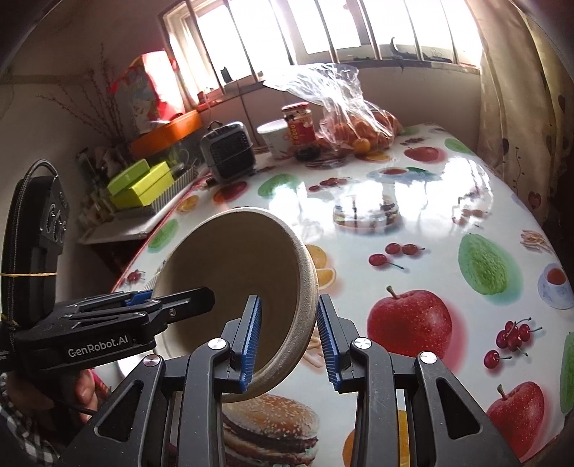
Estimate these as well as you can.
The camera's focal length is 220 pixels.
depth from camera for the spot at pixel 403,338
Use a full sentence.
The spot at pixel 403,338 appears at a camera distance of 160 millimeters.
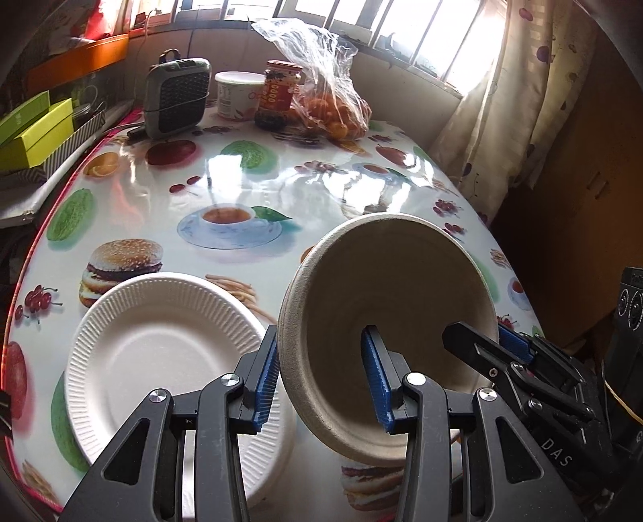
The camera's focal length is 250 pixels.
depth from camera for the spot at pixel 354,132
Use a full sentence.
The spot at pixel 354,132 appears at a camera distance of 438 millimeters.
